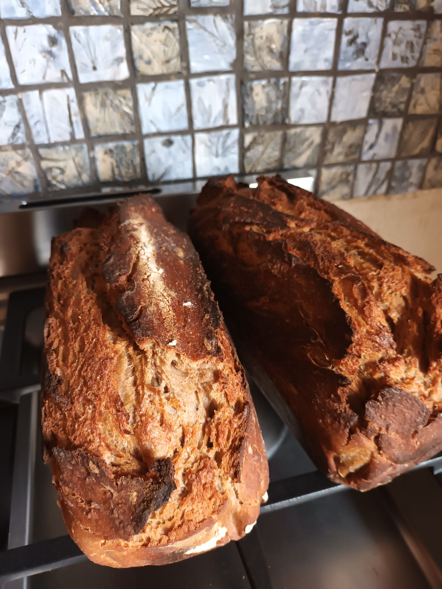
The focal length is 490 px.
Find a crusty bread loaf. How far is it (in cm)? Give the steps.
Pixel: (145, 396)
Endpoints: (118, 205), (171, 561)
Size in the image = sqrt((171 - 118)^2 + (561 - 205)^2) = 360 px
Physical size ≈ 21.1 cm
Distance from the camera = focal length * physical size / size in the image = 490 * 21.1 / 360 = 28.7 cm
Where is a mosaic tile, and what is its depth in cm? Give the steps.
Pixel: (39, 54)
Endpoints: (6, 26), (67, 81)
Size in the image = sqrt((67 - 6)^2 + (81 - 26)^2) = 82 px
Physical size ≈ 6.6 cm
Distance from the camera = focal length * physical size / size in the image = 490 * 6.6 / 82 = 39.4 cm
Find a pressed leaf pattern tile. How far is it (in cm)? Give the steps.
Pixel: (156, 47)
Endpoints: (150, 22), (162, 73)
Size in the image = sqrt((162 - 150)^2 + (73 - 22)^2) = 52 px
Physical size ≈ 4.4 cm
Distance from the camera = focal length * physical size / size in the image = 490 * 4.4 / 52 = 41.5 cm
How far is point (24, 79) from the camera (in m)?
0.407
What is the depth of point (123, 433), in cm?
27.7
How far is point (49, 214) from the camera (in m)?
0.447
